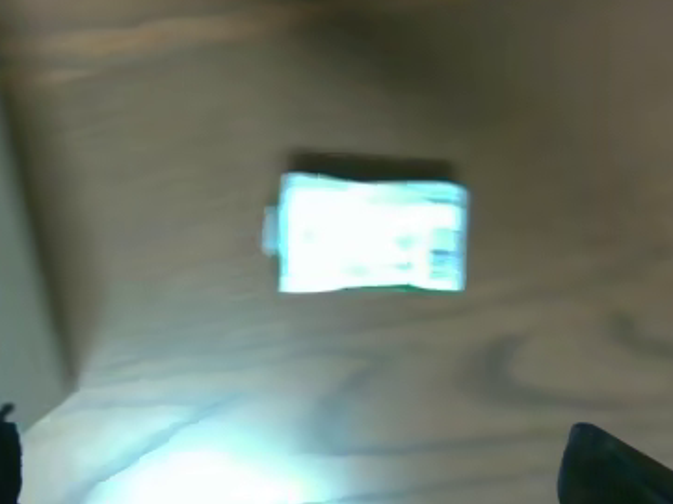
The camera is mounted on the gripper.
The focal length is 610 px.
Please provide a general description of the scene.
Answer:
A bright white, packet-like rectangular item with bluish-green edges lies on a brown surface with a wood-grain pattern. A strong patch of glare appears near the bottom, and a plain grey surface is visible along the left edge. Dark gripper parts are partly visible at the lower left and lower right, and the image is rather blurry.
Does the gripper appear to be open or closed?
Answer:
The gripper appears to be open.
The small packet at (372, 237) width, in centimetres? Round it.
Answer:
roughly 5 cm
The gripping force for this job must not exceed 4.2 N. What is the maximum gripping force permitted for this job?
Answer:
The maximum permitted gripping force is 4.2 N.
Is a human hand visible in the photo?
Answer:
No, a human hand is not visible.
Please, the length of the small packet at (372, 237), in centimetres? Round it.
Answer:
That's around 10 cm.
